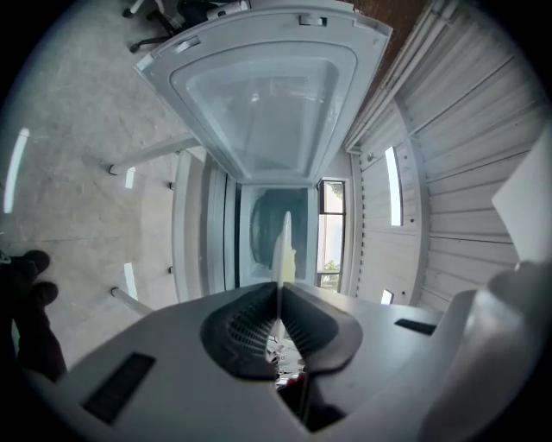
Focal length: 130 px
Point (176, 261) sits 34 cm from the camera.
Seen from the camera, point (170, 168) lies at a depth of 80 cm.
In this image, the depth of point (222, 152) is roughly 20 cm.
Looking at point (237, 170) and point (227, 109), the camera sits closer to point (227, 109).
The image puts point (327, 240) at a depth of 317 cm.
In this image, the depth of point (197, 113) is roughly 12 cm.
